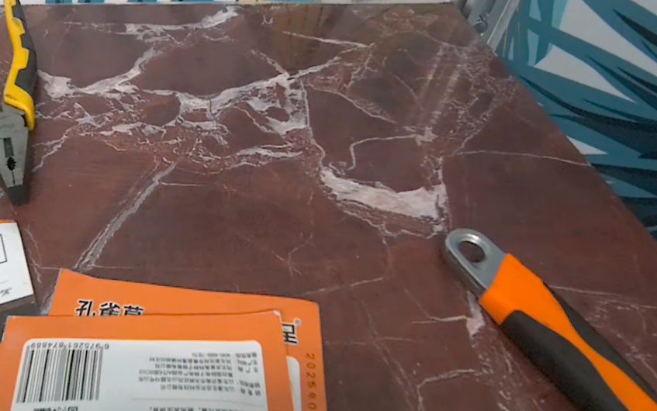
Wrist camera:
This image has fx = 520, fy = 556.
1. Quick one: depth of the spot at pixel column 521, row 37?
That's 51.1 cm.
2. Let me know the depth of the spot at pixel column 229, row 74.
34.3 cm or so.
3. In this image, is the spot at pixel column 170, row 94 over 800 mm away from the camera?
nope
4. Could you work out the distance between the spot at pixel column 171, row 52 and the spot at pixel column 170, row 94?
It's about 4.7 cm.
